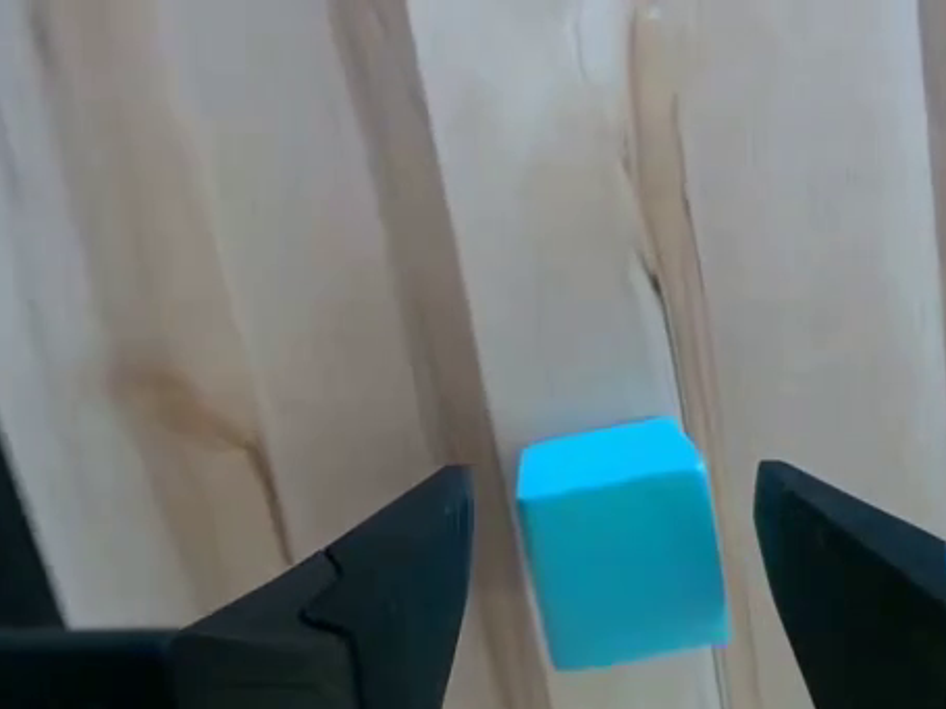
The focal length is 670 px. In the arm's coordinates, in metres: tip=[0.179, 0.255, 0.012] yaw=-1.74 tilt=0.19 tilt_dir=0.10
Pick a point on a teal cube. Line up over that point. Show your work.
Teal cube: at (620, 543)
Where the gripper would land: (622, 490)
Offset right in the image ≈ 0.000 m
Offset up in the image ≈ -0.006 m
Image right, in the arm's axes = (cos(yaw), sin(yaw)) = (cos(-1.74), sin(-1.74)) = (-0.168, -0.986)
Image up, in the arm's axes = (-sin(yaw), cos(yaw)) = (0.986, -0.168)
Move = offset right * image right + offset up * image up = 0.000 * (-0.168, -0.986) + (-0.006) * (0.986, -0.168) = (-0.006, 0.001) m
New position = tip + move = (0.179, 0.255) + (-0.006, 0.001) = (0.173, 0.256) m
Length of the move = sqrt((-0.006)^2 + 0.001^2) = 0.006 m
Lined up before the move (within 0.02 m)? 0.006 < 0.02, so yes
